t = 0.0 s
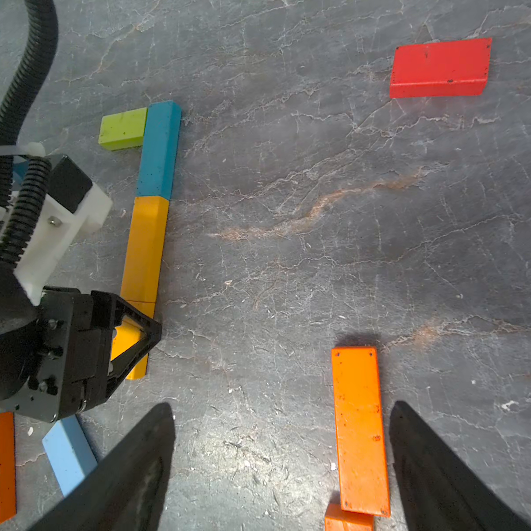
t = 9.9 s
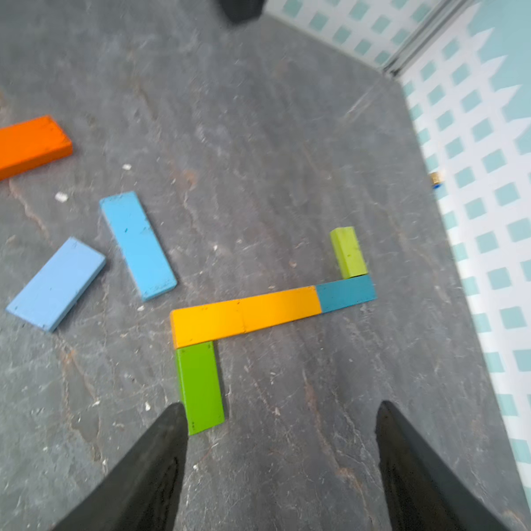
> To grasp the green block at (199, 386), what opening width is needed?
My estimate is 31 mm.
